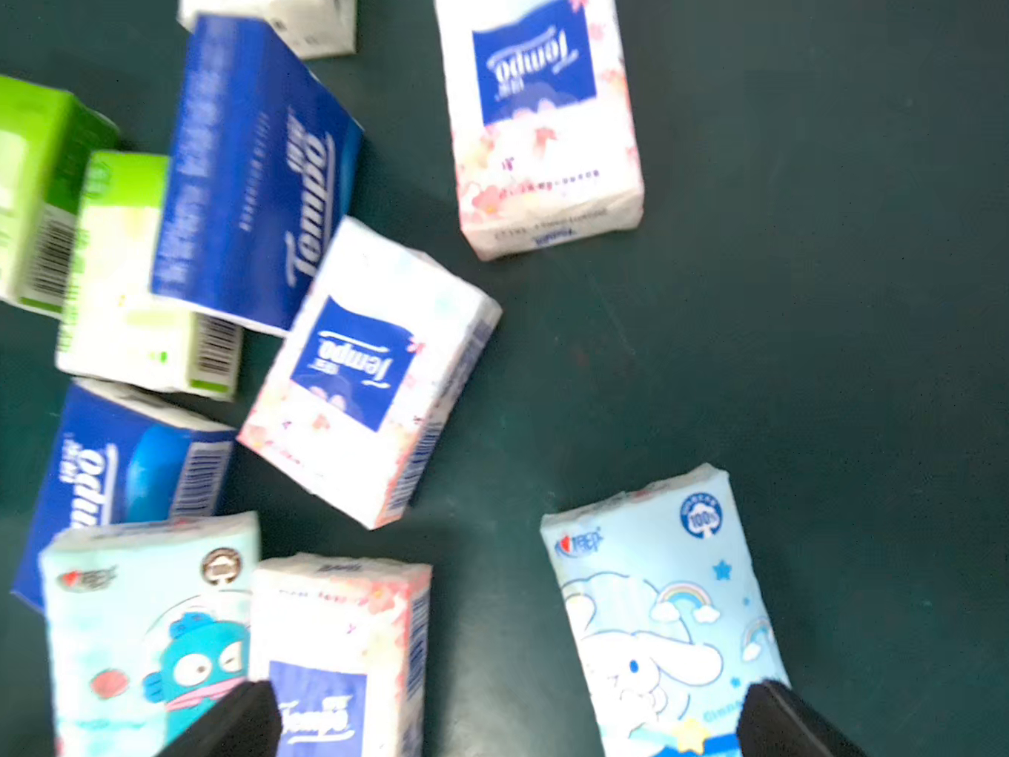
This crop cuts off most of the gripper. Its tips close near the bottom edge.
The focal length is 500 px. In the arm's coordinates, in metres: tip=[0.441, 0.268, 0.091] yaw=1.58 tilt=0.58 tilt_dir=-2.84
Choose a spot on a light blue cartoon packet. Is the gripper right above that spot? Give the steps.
Light blue cartoon packet: pixel (668, 617)
Spot straight below the gripper: (544, 620)
Offset right in the image ≈ 0.035 m
Offset up in the image ≈ 0.011 m
Image right, in the arm's axes = (cos(yaw), sin(yaw)) = (cos(1.58), sin(1.58)) = (-0.009, 1.000)
Image up, in the arm's axes = (-sin(yaw), cos(yaw)) = (-1.000, -0.009)
Move = offset right × image right + offset up × image up = 0.035 × (-0.009, 1.000) + 0.011 × (-1.000, -0.009) = (-0.011, 0.035) m
Goal = tip + move = (0.441, 0.268) + (-0.011, 0.035) = (0.430, 0.303) m
Length of the move = √((-0.011)² + 0.035²) = 0.037 m
Lined up (within 0.02 m)? 0.037 ≥ 0.02, so no
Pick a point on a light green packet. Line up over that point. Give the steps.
Light green packet: pixel (15, 139)
Spot straight below the gripper: (544, 620)
Offset right in the image ≈ -0.191 m
Offset up in the image ≈ 0.158 m
Image right, in the arm's axes = (cos(yaw), sin(yaw)) = (cos(1.58), sin(1.58)) = (-0.009, 1.000)
Image up, in the arm's axes = (-sin(yaw), cos(yaw)) = (-1.000, -0.009)
Move = offset right × image right + offset up × image up = -0.191 × (-0.009, 1.000) + 0.158 × (-1.000, -0.009) = (-0.156, -0.192) m
Goal = tip + move = (0.441, 0.268) + (-0.156, -0.192) = (0.285, 0.076) m
Length of the move = √((-0.156)² + (-0.192)²) = 0.247 m
Lined up before the move (within 0.02 m)? 0.247 ≥ 0.02, so no
